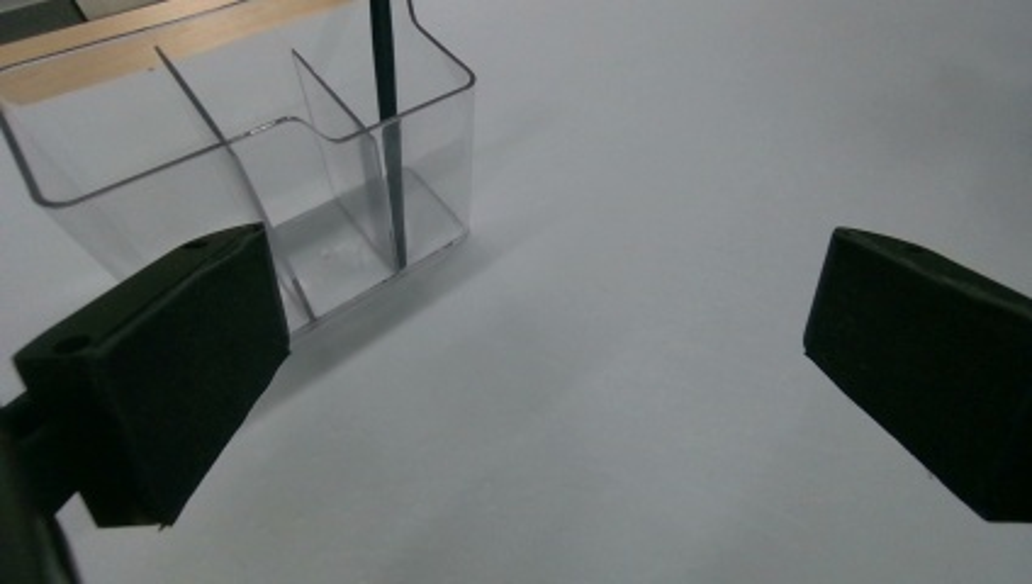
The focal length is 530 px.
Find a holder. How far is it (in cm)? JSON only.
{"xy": [295, 164], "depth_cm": 15.5}
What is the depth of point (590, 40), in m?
0.352
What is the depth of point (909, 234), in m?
0.279
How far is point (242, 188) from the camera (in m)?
0.149
